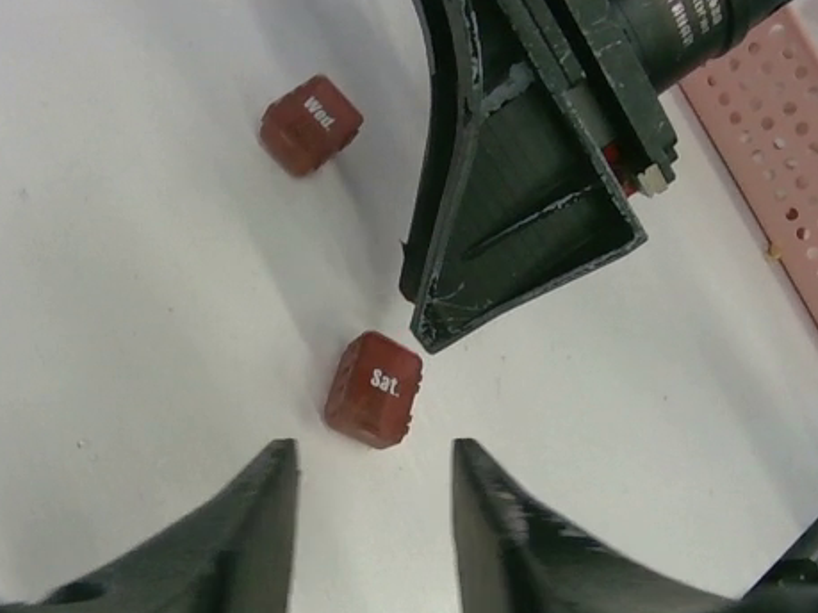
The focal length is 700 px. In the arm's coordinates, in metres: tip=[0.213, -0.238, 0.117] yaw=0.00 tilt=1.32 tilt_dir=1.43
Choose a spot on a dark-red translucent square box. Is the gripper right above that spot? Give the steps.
Dark-red translucent square box: pixel (375, 391)
Where the gripper would land: (226, 532)
Error right in the picture ≈ 0.044 m
Error up in the picture ≈ 0.050 m
Picture right, in the arm's axes = (cos(yaw), sin(yaw)) = (cos(0.00), sin(0.00)) = (1.000, 0.000)
Picture up, in the arm's axes = (-sin(yaw), cos(yaw)) = (0.000, 1.000)
Move = error right × picture right + error up × picture up = 0.044 × (1.000, 0.000) + 0.050 × (0.000, 1.000) = (0.044, 0.050) m
New position = tip + move = (0.213, -0.238) + (0.044, 0.050) = (0.257, -0.188) m
Length of the move = √(0.044² + 0.050²) = 0.067 m
Lined up (within 0.02 m)? 0.067 ≥ 0.02, so no
